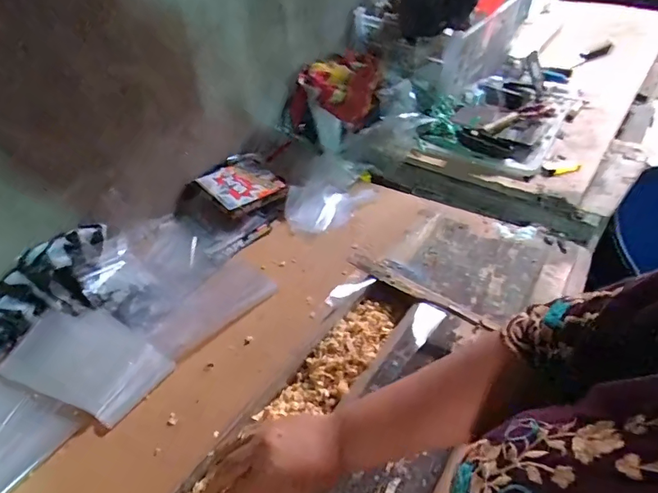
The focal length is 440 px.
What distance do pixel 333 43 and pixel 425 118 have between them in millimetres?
272

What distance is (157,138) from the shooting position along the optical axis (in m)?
0.789

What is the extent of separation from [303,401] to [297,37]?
31.40 inches

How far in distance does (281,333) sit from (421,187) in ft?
1.557

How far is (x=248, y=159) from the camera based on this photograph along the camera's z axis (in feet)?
3.150

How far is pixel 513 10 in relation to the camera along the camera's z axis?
3.684 feet

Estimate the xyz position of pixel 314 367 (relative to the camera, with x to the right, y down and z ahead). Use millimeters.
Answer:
(-17, 142, 517)

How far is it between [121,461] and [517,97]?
1122 millimetres

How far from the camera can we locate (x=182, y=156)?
0.870 meters

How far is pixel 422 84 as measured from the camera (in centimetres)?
110.4

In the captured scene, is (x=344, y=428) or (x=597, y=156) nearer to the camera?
(x=344, y=428)

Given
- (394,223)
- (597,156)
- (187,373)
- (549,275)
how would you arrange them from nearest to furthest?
1. (187,373)
2. (549,275)
3. (394,223)
4. (597,156)

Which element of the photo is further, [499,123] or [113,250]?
[499,123]

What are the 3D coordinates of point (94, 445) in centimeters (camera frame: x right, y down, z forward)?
(-29.0, 24.6, 53.4)

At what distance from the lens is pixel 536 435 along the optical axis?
0.825ft

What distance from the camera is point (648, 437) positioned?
203 mm

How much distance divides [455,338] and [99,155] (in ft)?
2.009

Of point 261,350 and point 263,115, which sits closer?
point 261,350

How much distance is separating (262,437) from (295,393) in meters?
0.125

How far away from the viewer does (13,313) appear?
0.657 m

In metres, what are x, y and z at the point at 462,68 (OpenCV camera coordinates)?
(0.316, -0.423, 1.054)

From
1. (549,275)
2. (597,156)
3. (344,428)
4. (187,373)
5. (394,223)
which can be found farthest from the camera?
(597,156)

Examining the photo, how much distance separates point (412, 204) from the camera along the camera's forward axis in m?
0.848
